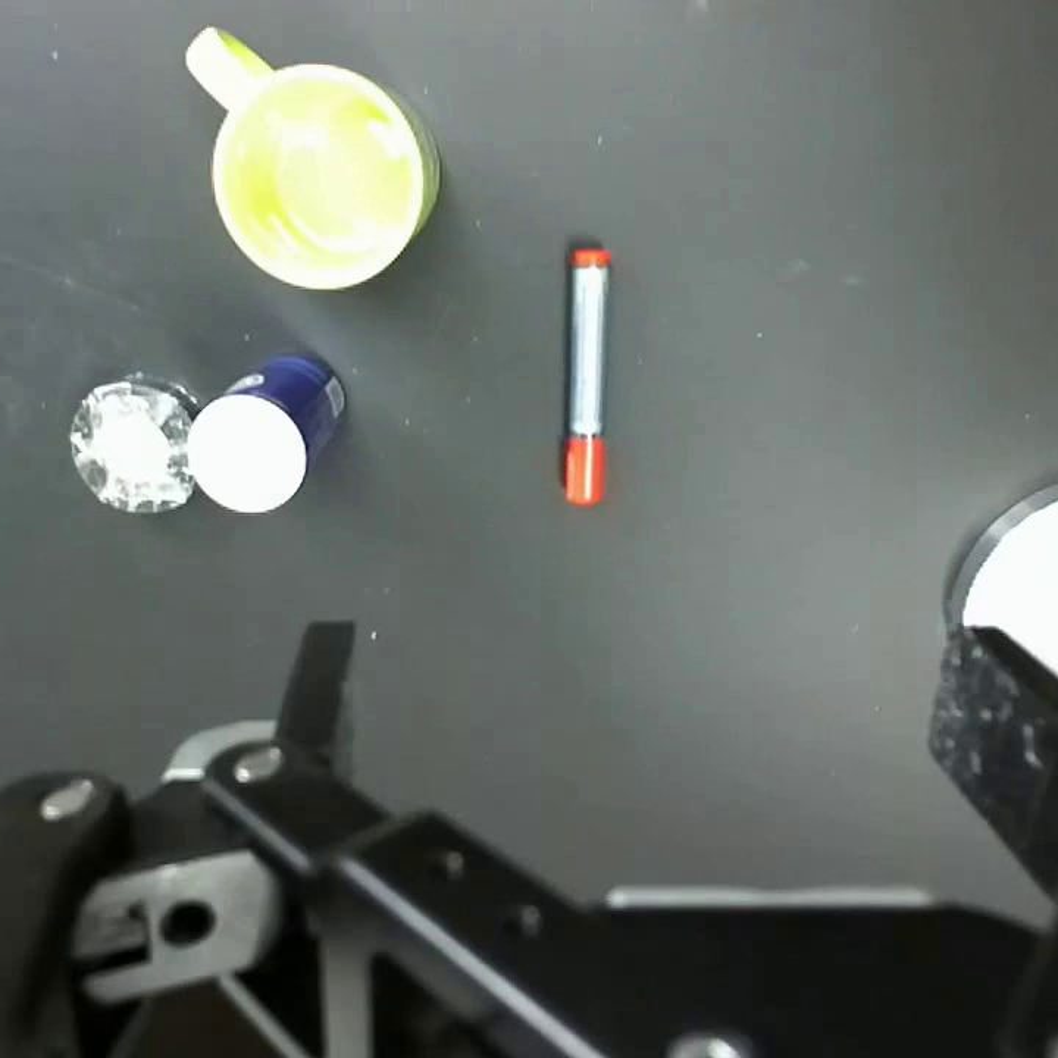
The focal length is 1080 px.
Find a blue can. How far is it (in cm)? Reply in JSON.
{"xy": [266, 423], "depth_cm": 46.7}
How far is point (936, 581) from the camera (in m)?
0.58
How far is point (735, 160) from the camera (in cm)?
51.5
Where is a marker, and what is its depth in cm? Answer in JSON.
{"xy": [587, 259], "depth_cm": 52.3}
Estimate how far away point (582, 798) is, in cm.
65.1
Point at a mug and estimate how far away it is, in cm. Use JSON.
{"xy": [325, 159], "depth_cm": 51.8}
